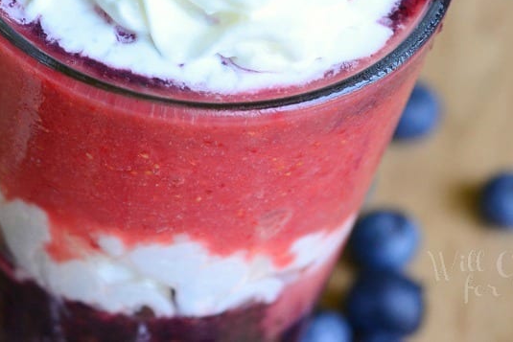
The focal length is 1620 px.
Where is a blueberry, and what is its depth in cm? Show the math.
Pixel: (384, 304)
Edges: (346, 300), (424, 307)
Apparent size = √((424 - 346)² + (307 - 300)²) = 78 px
True size ≈ 1.7 cm
Depth = focal length × true size / apparent size = 1620 × 1.7 / 78 = 35.3 cm
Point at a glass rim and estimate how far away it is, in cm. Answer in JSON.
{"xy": [64, 69], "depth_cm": 23.6}
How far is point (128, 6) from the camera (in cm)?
24.1
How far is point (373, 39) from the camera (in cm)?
24.9
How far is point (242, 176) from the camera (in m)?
0.252
